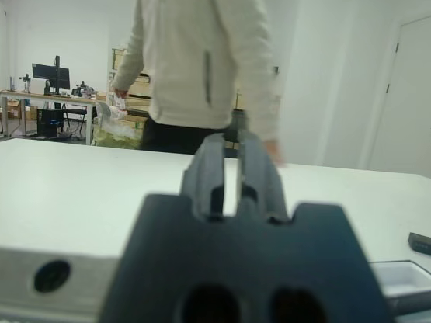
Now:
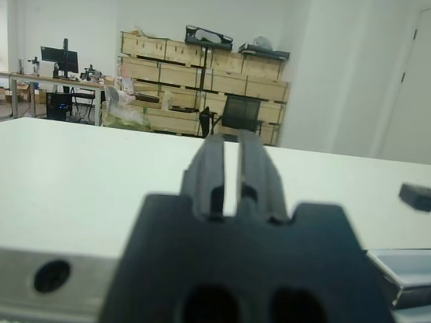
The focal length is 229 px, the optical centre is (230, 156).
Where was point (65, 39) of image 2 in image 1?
[57, 56]
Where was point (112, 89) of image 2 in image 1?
[103, 105]
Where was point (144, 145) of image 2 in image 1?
[135, 164]
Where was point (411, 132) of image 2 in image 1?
[399, 141]
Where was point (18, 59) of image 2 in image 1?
[9, 76]
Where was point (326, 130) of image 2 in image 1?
[316, 141]
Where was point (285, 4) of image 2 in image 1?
[272, 21]
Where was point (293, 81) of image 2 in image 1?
[282, 94]
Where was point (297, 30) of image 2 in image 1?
[285, 46]
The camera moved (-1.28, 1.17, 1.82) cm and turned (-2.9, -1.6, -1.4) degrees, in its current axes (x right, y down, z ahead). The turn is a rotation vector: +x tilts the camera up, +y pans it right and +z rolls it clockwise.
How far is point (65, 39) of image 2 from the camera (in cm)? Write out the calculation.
In image 1: (57, 56)
Lens distortion: small
Without the rotation = (57, 56) rotated by (2.9, 1.6, 1.4) degrees = (65, 40)
Parallax in y = 40 - 39 = 1 px, too small to triangulate
Estimated depth ~ 330.5 cm
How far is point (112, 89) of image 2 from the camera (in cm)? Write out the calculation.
In image 1: (103, 105)
Lens distortion: small
Without the rotation = (103, 105) rotated by (2.9, 1.6, 1.4) degrees = (111, 91)
Parallax in y = 91 - 89 = 2 px, too small to triangulate
Estimated depth ~ 261.0 cm
